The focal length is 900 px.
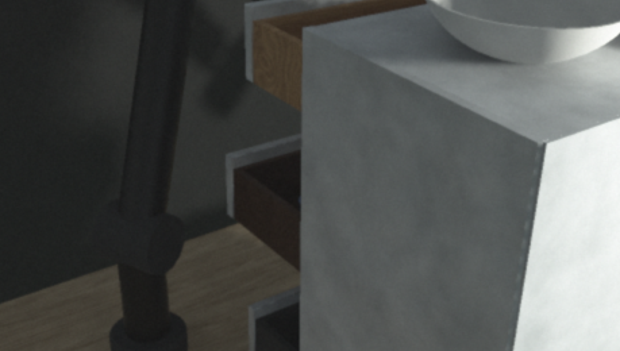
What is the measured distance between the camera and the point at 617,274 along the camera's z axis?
0.736 m

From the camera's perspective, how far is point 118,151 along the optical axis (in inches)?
63.89

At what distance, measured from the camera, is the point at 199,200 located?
69.78 inches

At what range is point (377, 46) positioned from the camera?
0.768 metres

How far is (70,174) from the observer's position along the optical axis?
1585 millimetres

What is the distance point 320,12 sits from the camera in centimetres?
94.1

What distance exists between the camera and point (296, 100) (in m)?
0.877
